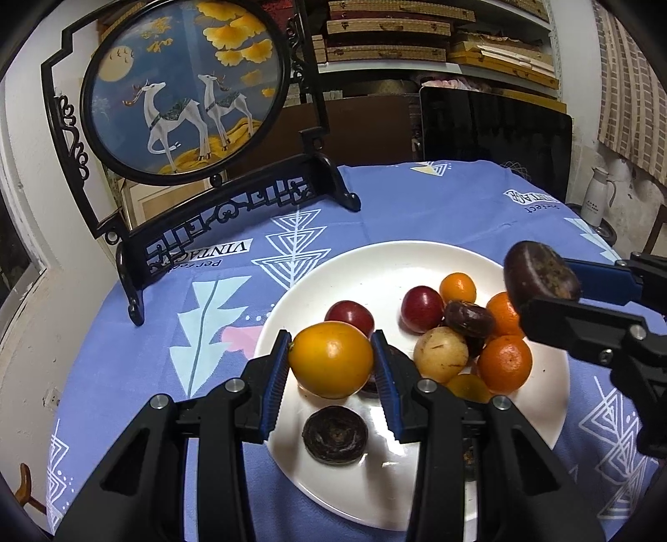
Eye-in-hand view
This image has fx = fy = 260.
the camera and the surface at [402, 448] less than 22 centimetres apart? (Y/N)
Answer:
Y.
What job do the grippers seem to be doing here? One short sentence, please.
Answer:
They seem to be picking up or placing fruit at a plate.
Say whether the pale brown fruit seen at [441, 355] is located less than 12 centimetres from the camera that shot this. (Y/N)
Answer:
N.
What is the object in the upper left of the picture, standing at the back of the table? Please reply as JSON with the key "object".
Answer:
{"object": "decorative oval panel with two white deer, in a black ornate frame"}
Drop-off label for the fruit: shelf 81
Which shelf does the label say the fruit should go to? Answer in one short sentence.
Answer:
The fruit should go to shelf 81.
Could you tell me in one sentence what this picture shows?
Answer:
Black grippers hold round, fruit-like items over a table with a patterned blue cloth, in a room with a decorative framed oval panel and cluttered shelves behind.
